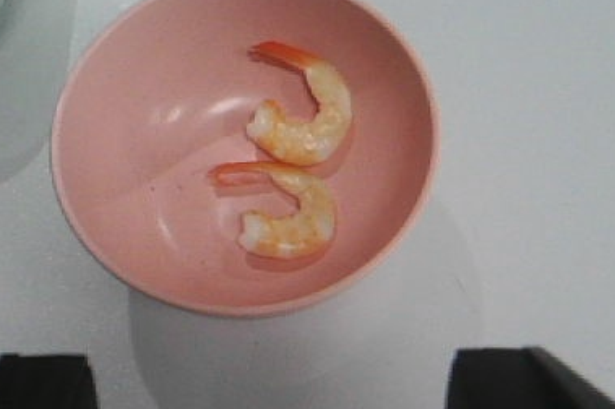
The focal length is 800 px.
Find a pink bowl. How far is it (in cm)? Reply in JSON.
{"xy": [156, 104], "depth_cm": 32.2}
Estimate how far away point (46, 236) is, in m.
0.330
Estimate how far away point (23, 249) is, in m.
0.328
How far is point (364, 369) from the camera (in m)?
0.299
